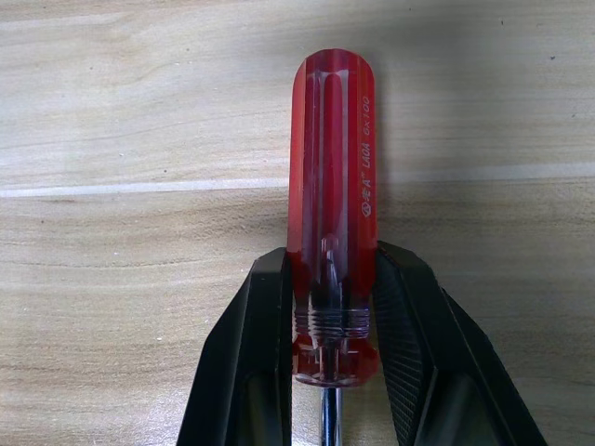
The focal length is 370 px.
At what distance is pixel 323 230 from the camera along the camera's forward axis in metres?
0.090

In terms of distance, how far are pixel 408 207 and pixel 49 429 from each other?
0.132 metres

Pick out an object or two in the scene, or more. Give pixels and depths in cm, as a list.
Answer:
- red screwdriver [333, 213]: 9.0 cm

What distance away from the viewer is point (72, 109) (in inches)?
5.47

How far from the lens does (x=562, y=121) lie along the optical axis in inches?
4.43

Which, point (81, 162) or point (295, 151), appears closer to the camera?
point (295, 151)

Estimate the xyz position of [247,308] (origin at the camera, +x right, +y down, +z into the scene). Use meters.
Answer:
(-0.009, 0.016, 0.069)

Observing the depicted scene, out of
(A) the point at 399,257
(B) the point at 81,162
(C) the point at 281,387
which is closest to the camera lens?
(C) the point at 281,387

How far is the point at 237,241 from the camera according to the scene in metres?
0.118

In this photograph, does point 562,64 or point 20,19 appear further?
point 20,19

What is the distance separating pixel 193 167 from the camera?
12.6 cm

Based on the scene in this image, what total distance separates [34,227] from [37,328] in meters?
0.036

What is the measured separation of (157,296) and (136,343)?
0.052ft

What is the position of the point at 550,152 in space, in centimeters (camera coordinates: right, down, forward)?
(7.8, -2.2, 11.1)

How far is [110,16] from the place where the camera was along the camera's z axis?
5.66 inches

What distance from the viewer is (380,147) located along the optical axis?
117 mm

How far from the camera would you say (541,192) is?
108mm

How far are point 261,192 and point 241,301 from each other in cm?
5.3
